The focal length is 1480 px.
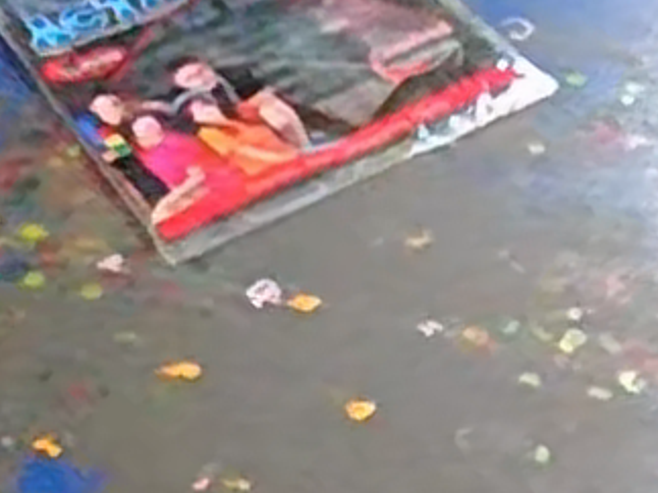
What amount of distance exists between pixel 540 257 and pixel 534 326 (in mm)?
40

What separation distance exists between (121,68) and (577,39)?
0.238 metres

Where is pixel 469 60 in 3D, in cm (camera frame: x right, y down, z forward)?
(7.2, -9.6, 76.0)

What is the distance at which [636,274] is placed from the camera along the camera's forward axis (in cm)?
66.0

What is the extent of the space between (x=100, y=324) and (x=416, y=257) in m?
0.145

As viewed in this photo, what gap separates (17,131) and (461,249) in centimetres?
22.9

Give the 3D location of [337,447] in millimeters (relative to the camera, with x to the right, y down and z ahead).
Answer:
(3, 82, 606)

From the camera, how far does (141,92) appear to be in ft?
2.467

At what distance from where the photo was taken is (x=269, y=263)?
669mm

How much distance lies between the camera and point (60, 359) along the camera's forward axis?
0.630m

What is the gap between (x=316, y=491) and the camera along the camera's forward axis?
1.942 feet

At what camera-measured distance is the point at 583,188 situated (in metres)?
0.698

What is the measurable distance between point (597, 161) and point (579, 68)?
6.7 centimetres

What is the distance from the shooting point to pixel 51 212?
2.247ft

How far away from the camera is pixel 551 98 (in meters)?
0.740

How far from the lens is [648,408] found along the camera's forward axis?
24.11 inches

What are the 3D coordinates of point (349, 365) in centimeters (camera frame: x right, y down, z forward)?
(0.9, 5.1, 63.2)

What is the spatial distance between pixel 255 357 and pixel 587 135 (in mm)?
205
